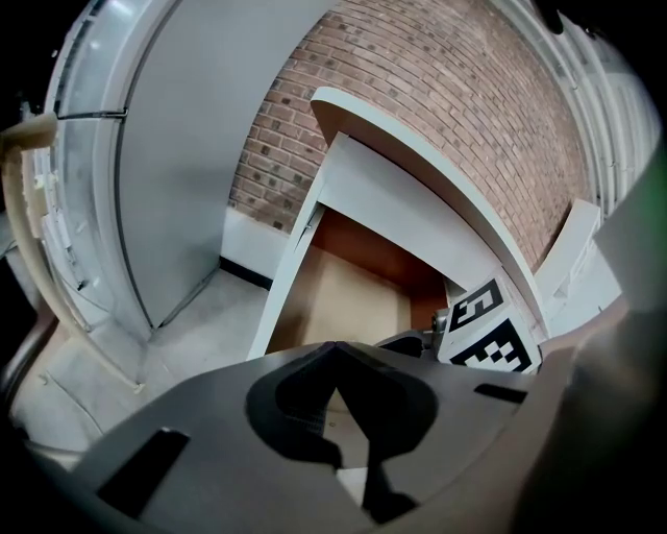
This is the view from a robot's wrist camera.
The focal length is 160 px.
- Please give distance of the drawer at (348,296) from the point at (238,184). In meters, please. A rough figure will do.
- 0.73 meters
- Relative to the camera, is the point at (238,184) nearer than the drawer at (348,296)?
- No
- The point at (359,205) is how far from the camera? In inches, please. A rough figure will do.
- 7 inches
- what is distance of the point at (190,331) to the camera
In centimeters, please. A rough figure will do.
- 49 centimeters
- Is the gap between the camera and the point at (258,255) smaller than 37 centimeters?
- No
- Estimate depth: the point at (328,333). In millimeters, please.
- 259 millimeters
